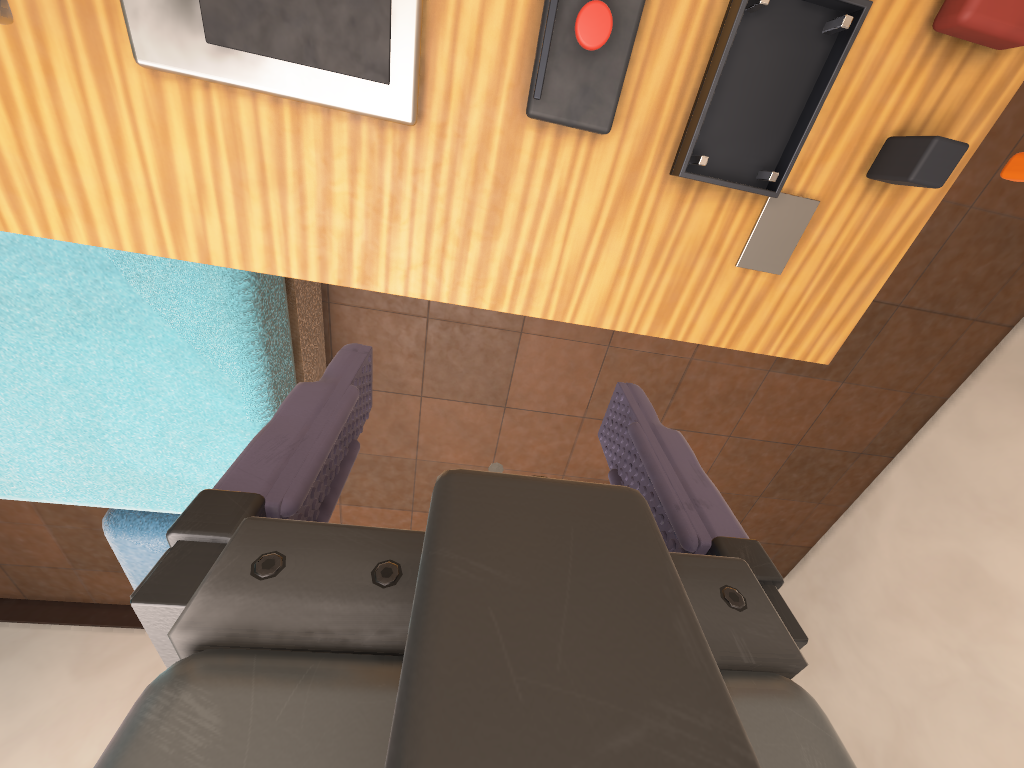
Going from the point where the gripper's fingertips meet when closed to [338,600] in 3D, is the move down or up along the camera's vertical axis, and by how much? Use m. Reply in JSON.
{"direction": "down", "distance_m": 0.028}

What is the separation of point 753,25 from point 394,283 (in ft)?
1.989

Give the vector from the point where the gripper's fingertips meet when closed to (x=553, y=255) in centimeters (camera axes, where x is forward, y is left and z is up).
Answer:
(49.3, -7.6, 21.7)

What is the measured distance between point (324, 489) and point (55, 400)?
1.541m

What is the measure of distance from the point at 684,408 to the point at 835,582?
148.6 centimetres

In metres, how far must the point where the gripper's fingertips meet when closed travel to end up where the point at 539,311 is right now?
0.562

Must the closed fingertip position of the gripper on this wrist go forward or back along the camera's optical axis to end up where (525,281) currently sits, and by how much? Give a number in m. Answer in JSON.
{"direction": "forward", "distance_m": 0.514}

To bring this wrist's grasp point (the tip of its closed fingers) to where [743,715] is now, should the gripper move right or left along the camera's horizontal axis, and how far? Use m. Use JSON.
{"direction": "right", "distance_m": 0.039}

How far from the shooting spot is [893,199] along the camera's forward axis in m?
0.627

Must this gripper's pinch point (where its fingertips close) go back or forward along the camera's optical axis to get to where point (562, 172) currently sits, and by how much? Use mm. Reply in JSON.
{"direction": "forward", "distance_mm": 429}

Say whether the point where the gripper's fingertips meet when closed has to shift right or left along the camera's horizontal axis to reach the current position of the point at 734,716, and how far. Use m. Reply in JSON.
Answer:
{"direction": "right", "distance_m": 0.027}

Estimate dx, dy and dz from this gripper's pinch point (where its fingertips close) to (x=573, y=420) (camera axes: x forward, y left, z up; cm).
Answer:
(160.6, -28.4, -16.1)

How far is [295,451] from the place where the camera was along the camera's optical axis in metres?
0.094

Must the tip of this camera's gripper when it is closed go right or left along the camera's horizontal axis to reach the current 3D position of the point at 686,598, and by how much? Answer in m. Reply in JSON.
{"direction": "right", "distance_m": 0.027}

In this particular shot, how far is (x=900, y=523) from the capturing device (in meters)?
1.905

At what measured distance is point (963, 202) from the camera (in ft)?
4.400

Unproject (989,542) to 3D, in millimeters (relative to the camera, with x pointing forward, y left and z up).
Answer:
(1589, -1938, -643)

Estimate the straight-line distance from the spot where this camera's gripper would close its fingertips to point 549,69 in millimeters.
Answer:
532

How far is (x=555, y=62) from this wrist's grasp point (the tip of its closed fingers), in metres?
0.535

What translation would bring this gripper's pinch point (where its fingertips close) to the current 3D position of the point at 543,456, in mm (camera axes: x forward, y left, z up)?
(1712, -158, -342)
